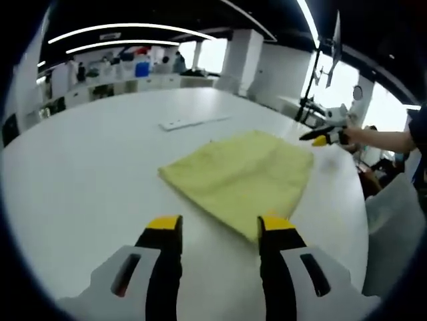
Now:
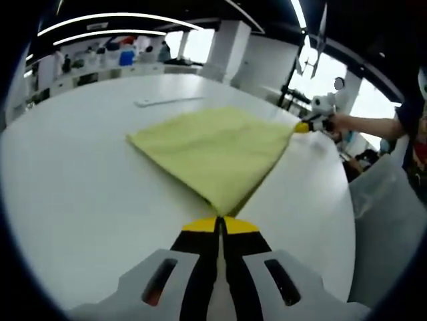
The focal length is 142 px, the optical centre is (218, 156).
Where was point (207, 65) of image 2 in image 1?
[223, 76]
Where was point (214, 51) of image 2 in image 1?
[228, 61]
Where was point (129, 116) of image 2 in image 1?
[156, 143]
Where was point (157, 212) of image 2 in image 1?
[205, 255]
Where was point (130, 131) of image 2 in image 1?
[162, 164]
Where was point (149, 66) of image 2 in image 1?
[165, 77]
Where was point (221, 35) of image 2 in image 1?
[234, 45]
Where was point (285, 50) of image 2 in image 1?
[298, 57]
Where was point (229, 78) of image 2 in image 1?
[245, 88]
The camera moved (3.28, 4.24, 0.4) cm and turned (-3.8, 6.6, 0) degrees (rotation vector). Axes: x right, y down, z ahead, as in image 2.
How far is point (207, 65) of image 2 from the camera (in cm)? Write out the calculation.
Match in image 1: (223, 76)
Lens distortion: too large to triangulate
Estimated depth ≈ 232.3 cm
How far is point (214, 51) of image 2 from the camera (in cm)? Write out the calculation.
Match in image 1: (228, 61)
Lens distortion: too large to triangulate
Estimated depth ≈ 369.2 cm
